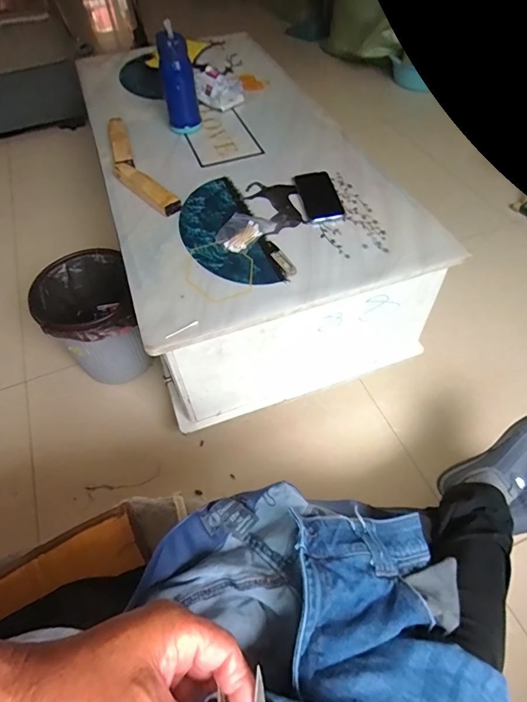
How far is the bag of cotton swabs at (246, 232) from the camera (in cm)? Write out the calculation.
Opposite edges: (223, 248), (270, 219)
Real size parallel to the image plane ~ 10.9 cm
Apparent size = sqrt((270 - 223)**2 + (248 - 219)**2) = 55 px
Focal length ~ 420 px
Depth = focal length * real size / apparent size = 420 * 10.9 / 55 = 83.2 cm
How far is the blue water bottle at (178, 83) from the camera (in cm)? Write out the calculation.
Opposite edges: (166, 18), (186, 134)
Real size parallel to the image plane ~ 28.2 cm
Apparent size = sqrt((186 - 166)**2 + (134 - 18)**2) = 118 px
Depth = focal length * real size / apparent size = 420 * 28.2 / 118 = 100.4 cm
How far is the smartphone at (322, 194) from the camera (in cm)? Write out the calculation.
Opposite edges: (310, 173), (328, 221)
Real size parallel to the image plane ~ 10.9 cm
Apparent size = sqrt((328 - 310)**2 + (221 - 173)**2) = 51 px
Depth = focal length * real size / apparent size = 420 * 10.9 / 51 = 89.8 cm
